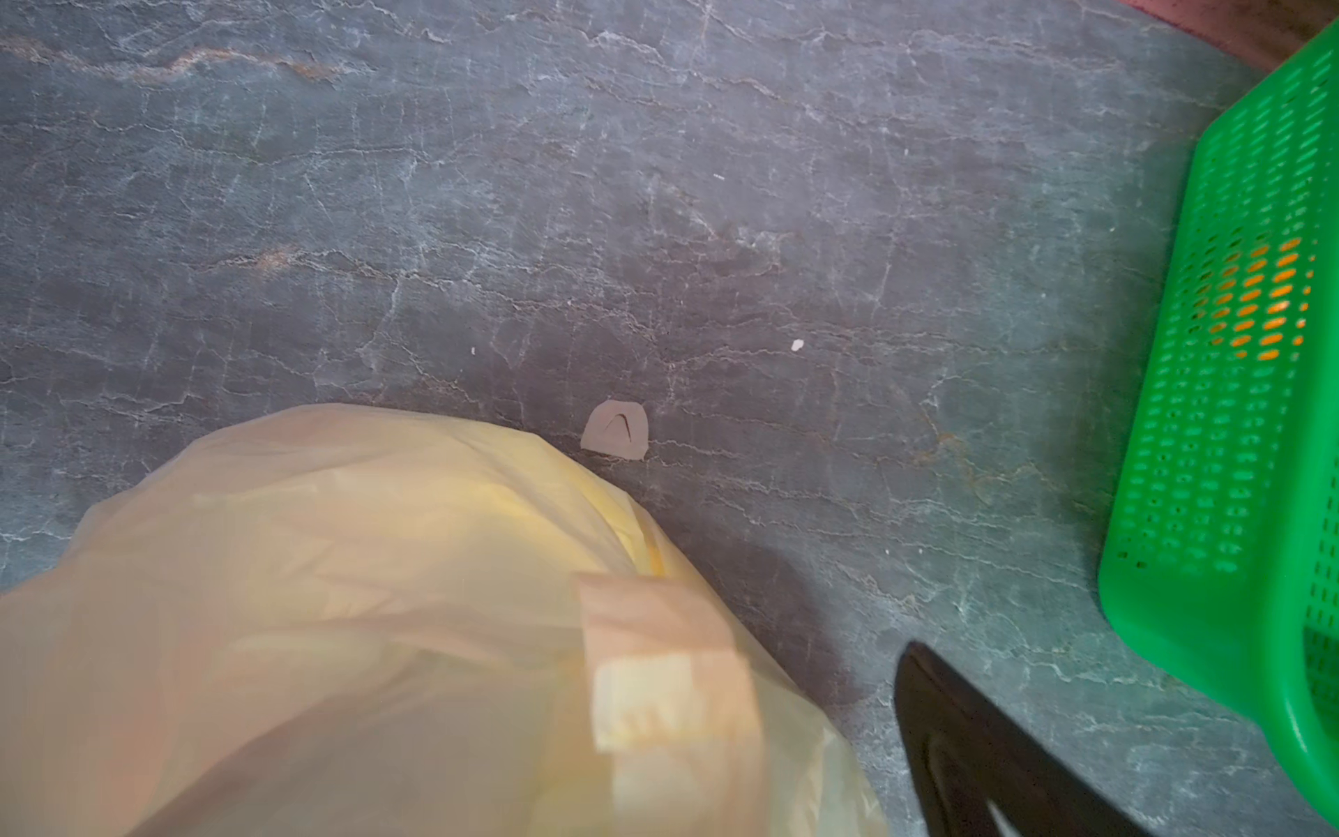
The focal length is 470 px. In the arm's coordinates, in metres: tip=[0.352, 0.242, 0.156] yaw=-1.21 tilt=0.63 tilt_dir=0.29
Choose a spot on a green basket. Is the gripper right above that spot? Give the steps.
Green basket: at (1183, 582)
Spot straight below the gripper: (643, 563)
Error right in the image ≈ 0.232 m
Error up in the image ≈ -0.004 m
Image right, in the arm's axes = (cos(yaw), sin(yaw)) = (cos(-1.21), sin(-1.21)) = (0.353, -0.936)
Image up, in the arm's axes = (-sin(yaw), cos(yaw)) = (0.936, 0.353)
Move = error right · image right + error up · image up = 0.232 · (0.353, -0.936) + (-0.004) · (0.936, 0.353) = (0.078, -0.219) m
Target = tip + move = (0.352, 0.242) + (0.078, -0.219) = (0.430, 0.023) m
Distance to move = √(0.078² + (-0.219)²) = 0.232 m
Lined up (within 0.02 m)? 0.232 ≥ 0.02, so no
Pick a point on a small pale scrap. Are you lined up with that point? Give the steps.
Small pale scrap: at (616, 434)
Spot straight below the gripper: (643, 563)
Error right in the image ≈ -0.013 m
Error up in the image ≈ 0.061 m
Image right, in the arm's axes = (cos(yaw), sin(yaw)) = (cos(-1.21), sin(-1.21)) = (0.353, -0.936)
Image up, in the arm's axes = (-sin(yaw), cos(yaw)) = (0.936, 0.353)
Move = error right · image right + error up · image up = -0.013 · (0.353, -0.936) + 0.061 · (0.936, 0.353) = (0.053, 0.034) m
Target = tip + move = (0.352, 0.242) + (0.053, 0.034) = (0.405, 0.276) m
Distance to move = √(0.053² + 0.034²) = 0.063 m
Lined up (within 0.02 m)? 0.063 ≥ 0.02, so no
